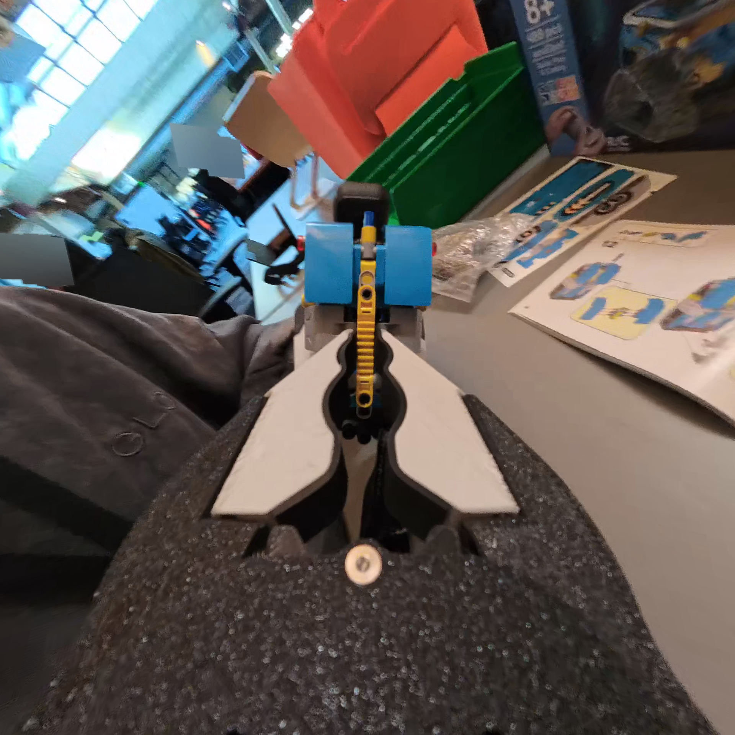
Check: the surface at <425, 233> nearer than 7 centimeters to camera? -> No.
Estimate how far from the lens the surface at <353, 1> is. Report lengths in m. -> Its depth is about 0.440 meters.
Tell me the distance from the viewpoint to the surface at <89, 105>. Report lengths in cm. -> 435.0 centimeters, roughly.
